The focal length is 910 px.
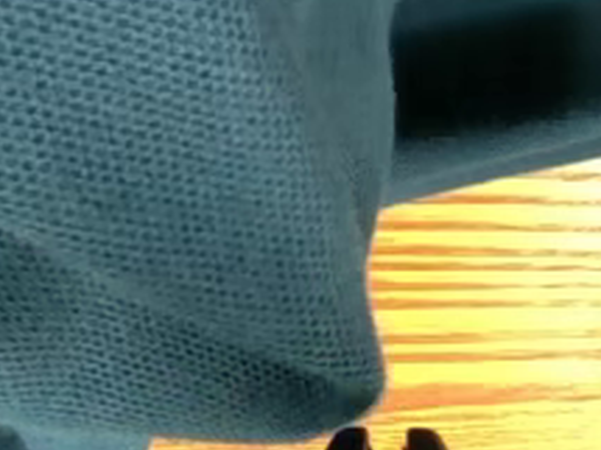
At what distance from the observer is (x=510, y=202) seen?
0.724 feet

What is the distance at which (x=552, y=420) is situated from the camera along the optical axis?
288mm

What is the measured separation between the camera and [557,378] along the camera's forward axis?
273 millimetres

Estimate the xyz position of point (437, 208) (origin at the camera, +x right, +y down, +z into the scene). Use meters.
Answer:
(0.034, -0.004, 0.219)

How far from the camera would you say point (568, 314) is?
25.2cm

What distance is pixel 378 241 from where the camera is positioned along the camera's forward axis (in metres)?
0.225

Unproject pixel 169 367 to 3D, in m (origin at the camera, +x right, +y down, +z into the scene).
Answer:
(-0.013, 0.014, 0.096)

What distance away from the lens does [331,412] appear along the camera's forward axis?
0.100 metres

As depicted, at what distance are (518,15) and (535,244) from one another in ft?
0.240

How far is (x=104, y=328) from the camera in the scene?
0.093 m

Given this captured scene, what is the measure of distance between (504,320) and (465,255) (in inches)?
1.20

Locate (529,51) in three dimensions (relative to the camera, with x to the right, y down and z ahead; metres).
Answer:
(0.048, -0.036, 0.183)

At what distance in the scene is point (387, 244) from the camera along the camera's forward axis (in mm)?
226

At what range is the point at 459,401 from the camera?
10.78 inches
